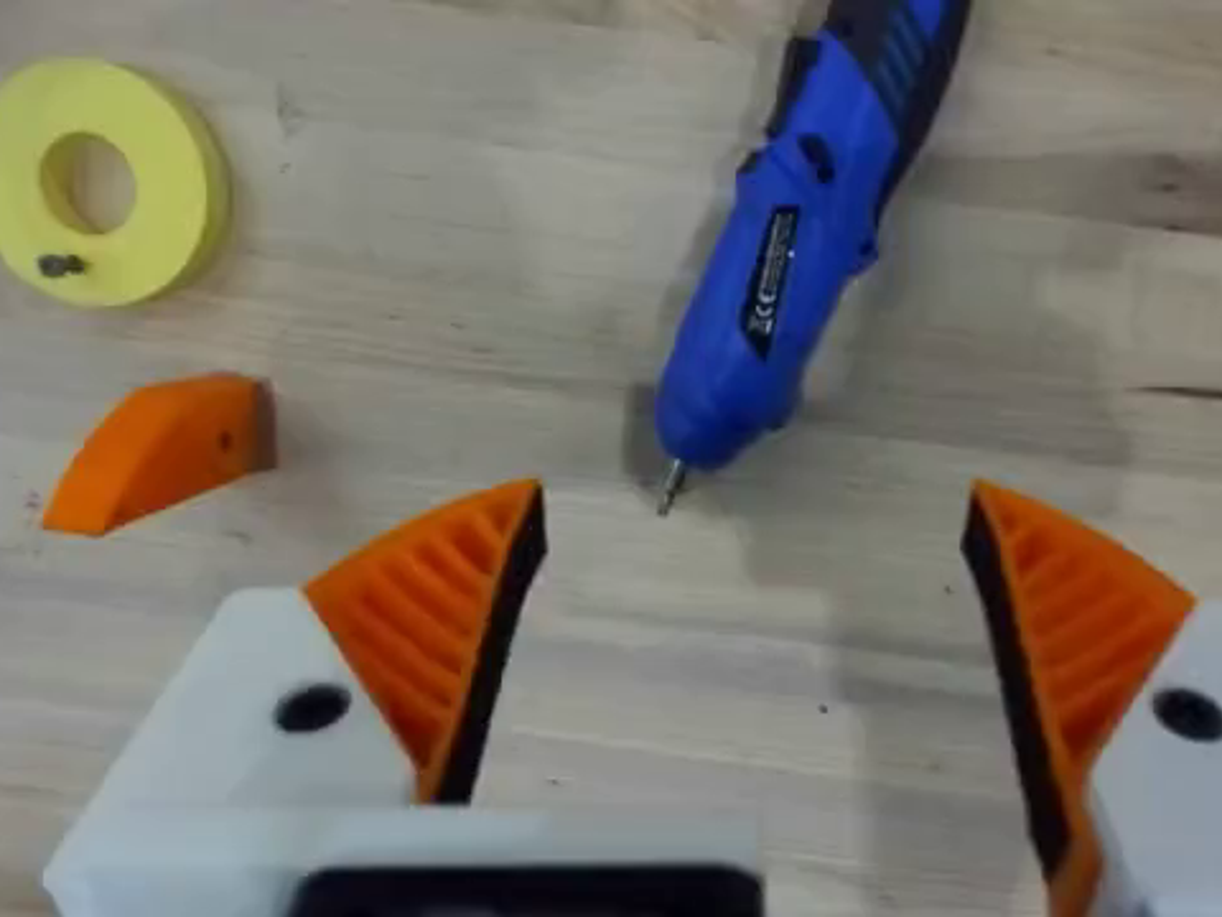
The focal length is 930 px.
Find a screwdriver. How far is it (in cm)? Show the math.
Pixel: (795, 243)
Opposite edges: (726, 220), (861, 273)
Span in the image = sqrt((861 - 726)^2 + (273 - 220)^2) = 145 px
Actual span ≈ 5.1 cm
Distance = focal length * actual span / span in the image = 930 * 5.1 / 145 = 32.7 cm
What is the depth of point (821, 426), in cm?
36.5
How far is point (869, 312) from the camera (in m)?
0.356
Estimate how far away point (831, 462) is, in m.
0.367
